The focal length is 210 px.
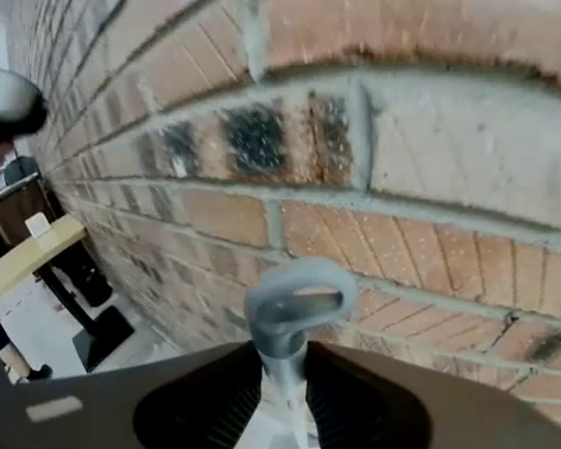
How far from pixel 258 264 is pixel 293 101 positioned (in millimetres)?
139

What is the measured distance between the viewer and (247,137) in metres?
0.131

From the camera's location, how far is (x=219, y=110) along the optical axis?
0.429 feet

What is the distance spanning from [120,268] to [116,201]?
462mm

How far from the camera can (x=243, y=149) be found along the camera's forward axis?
0.137 meters

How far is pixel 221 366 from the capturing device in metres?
0.074

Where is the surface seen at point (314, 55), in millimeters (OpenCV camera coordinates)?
(15, -82, 86)

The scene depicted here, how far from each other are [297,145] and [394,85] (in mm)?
58

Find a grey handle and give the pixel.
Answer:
(296, 306)

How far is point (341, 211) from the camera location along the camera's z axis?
12.3cm

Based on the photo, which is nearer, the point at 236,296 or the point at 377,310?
the point at 377,310

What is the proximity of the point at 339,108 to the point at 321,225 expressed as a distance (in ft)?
0.233

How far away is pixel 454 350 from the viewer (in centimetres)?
12.3

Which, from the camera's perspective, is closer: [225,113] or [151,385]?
[151,385]

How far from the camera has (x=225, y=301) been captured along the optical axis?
28.2 centimetres

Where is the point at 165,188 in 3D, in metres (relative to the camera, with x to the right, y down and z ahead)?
(-0.126, -0.040, 0.217)

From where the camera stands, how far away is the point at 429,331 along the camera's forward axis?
12.9cm
